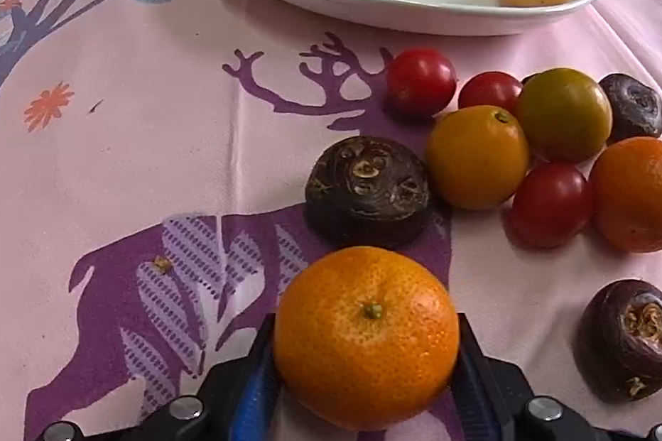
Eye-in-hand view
Input: If the large orange at (x=368, y=339) were knocked directly away from the dark brown fruit at (x=632, y=332), would it slide toward the right or left edge of the picture?
Output: left
Input: Which one, the large orange at (x=368, y=339) or the dark brown fruit at (x=632, y=332), is not the leftmost of the two?
Output: the dark brown fruit
Input: Does the pink printed cloth at (x=56, y=216) appear somewhere other than right of the photo's centre?
Output: yes
